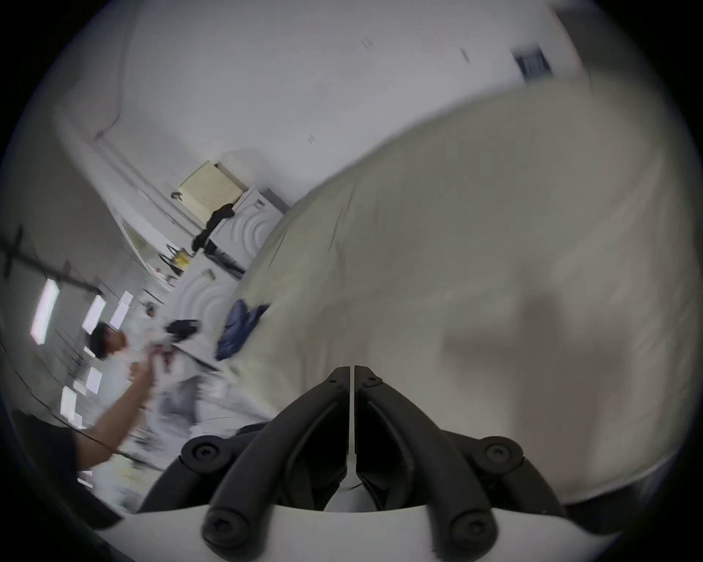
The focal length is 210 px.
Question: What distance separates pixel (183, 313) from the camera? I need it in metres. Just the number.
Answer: 0.945

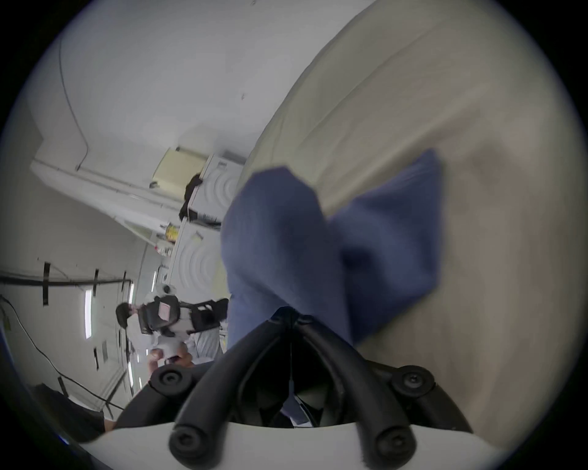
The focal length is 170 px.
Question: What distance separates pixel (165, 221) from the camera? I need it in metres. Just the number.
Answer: 1.791

